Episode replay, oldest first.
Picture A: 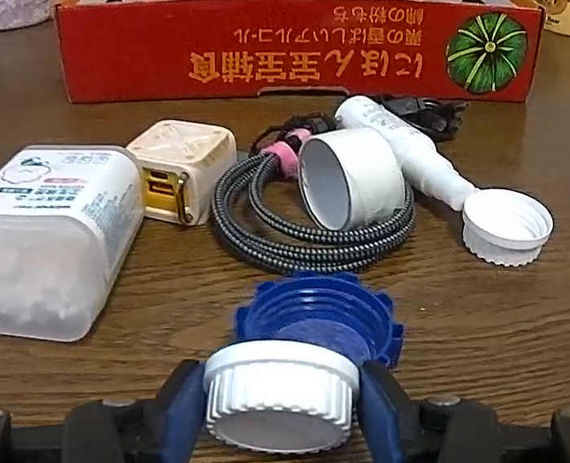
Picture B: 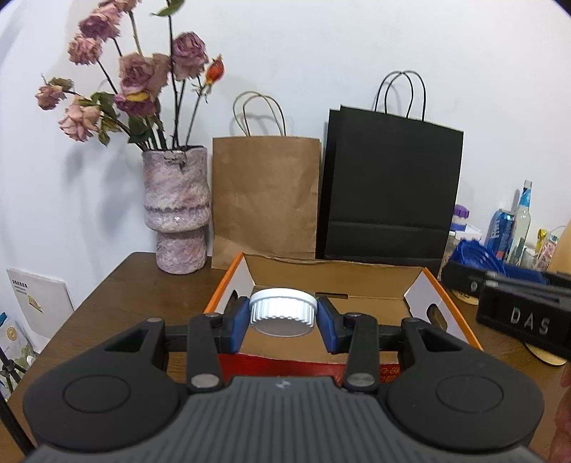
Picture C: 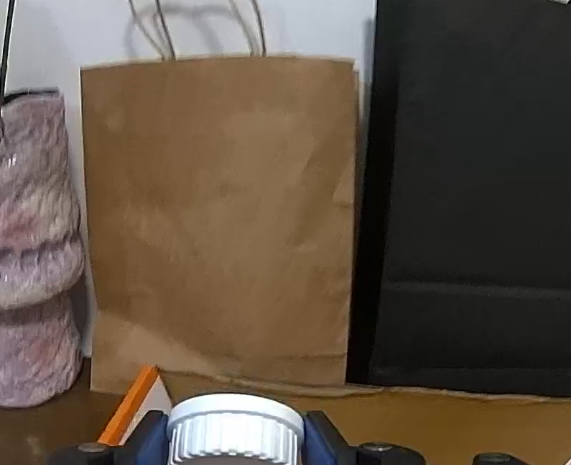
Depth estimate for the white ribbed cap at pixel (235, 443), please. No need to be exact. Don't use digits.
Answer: five inches
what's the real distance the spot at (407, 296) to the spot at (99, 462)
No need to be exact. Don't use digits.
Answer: eleven inches
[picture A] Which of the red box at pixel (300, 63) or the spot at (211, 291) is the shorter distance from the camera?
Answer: the spot at (211, 291)
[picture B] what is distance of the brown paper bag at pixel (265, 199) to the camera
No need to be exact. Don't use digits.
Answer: nineteen inches
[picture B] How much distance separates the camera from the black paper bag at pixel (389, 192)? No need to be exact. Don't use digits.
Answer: seventeen inches
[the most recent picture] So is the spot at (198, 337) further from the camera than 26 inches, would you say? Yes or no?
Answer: no
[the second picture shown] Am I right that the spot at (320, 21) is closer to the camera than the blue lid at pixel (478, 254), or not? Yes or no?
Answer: no
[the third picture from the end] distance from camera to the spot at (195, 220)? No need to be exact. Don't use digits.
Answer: eleven inches
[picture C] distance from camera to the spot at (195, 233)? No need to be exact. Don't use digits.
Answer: fifteen inches
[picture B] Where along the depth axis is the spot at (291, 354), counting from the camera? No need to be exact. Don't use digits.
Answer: thirteen inches
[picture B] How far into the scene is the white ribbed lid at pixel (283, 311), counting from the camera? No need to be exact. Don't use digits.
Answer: five inches
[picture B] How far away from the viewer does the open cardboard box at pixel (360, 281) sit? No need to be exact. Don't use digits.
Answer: eighteen inches
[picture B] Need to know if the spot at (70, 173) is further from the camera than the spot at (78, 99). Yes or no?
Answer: yes
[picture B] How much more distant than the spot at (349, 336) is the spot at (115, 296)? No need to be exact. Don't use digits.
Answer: twelve inches
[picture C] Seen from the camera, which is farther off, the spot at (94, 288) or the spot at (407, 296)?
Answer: the spot at (94, 288)
